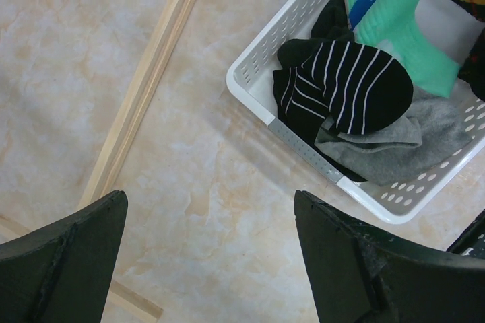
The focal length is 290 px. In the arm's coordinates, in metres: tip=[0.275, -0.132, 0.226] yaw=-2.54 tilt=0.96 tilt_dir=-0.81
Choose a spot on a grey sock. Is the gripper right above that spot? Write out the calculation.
Grey sock: at (404, 141)
Where the gripper would land: (248, 190)
Error right in the picture ≈ 0.143 m
Error up in the picture ≈ 0.045 m
Picture right, in the arm's axes = (cos(yaw), sin(yaw)) = (cos(-2.54), sin(-2.54)) = (-0.824, -0.566)
Picture up, in the arm's axes = (-sin(yaw), cos(yaw)) = (0.566, -0.824)
Move = error right × picture right + error up × picture up = 0.143 × (-0.824, -0.566) + 0.045 × (0.566, -0.824) = (-0.092, -0.118) m
New position = tip + move = (0.275, -0.132) + (-0.092, -0.118) = (0.183, -0.250) m
Distance to move = √((-0.092)² + (-0.118)²) = 0.150 m
Lined up (within 0.02 m)? 0.150 ≥ 0.02, so no
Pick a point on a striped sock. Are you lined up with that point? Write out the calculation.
Striped sock: at (344, 81)
Where the gripper would land: (248, 190)
Error right in the picture ≈ 0.095 m
Error up in the picture ≈ 0.102 m
Picture right, in the arm's axes = (cos(yaw), sin(yaw)) = (cos(-2.54), sin(-2.54)) = (-0.824, -0.566)
Picture up, in the arm's axes = (-sin(yaw), cos(yaw)) = (0.566, -0.824)
Move = error right × picture right + error up × picture up = 0.095 × (-0.824, -0.566) + 0.102 × (0.566, -0.824) = (-0.021, -0.138) m
New position = tip + move = (0.275, -0.132) + (-0.021, -0.138) = (0.254, -0.270) m
Distance to move = √((-0.021)² + (-0.138)²) = 0.140 m
Lined up (within 0.02 m)? 0.140 ≥ 0.02, so no
